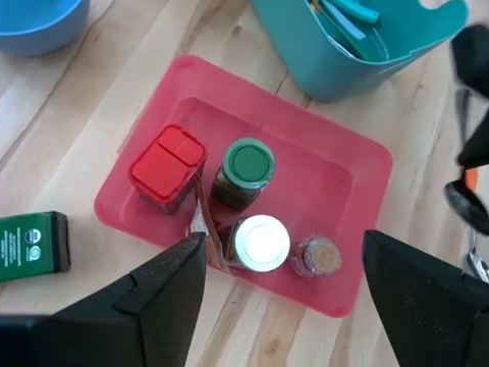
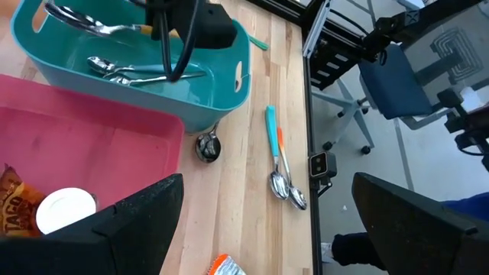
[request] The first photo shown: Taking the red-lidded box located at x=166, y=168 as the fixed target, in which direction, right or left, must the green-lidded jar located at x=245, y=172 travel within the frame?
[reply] Left
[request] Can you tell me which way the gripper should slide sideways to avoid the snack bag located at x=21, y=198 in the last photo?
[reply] Right
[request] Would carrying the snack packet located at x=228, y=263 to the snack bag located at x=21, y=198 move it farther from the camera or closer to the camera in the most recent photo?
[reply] Closer
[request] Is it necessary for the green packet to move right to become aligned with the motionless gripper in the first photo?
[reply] Yes
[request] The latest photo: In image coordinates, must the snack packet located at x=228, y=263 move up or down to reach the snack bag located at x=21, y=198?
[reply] Up
